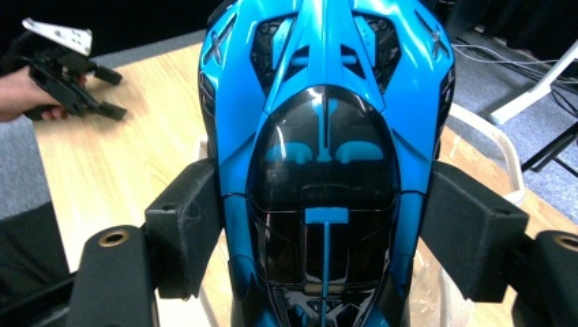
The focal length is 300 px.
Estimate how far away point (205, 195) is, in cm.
8.1
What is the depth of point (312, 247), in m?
0.083
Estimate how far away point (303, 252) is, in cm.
8.4
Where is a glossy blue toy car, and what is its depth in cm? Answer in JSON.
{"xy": [326, 71], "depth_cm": 7.6}
